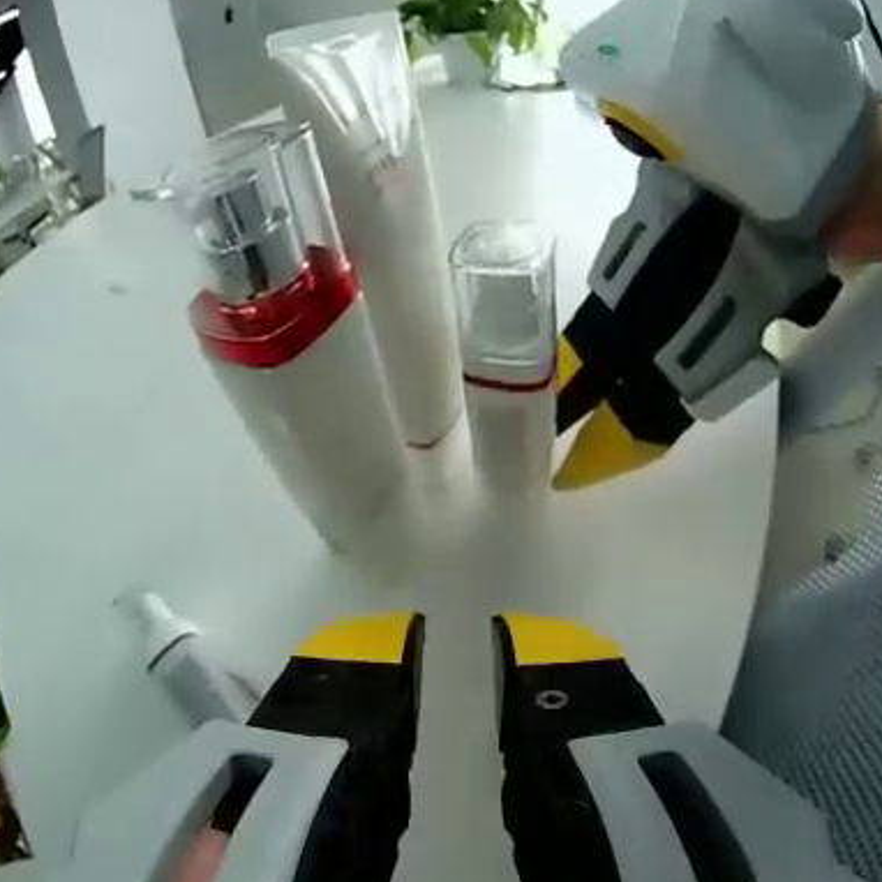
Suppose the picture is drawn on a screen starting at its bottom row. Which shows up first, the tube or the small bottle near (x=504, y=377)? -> the small bottle
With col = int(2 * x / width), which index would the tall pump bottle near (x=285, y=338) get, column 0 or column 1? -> column 0
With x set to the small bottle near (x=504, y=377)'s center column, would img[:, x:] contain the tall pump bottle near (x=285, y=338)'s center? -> no
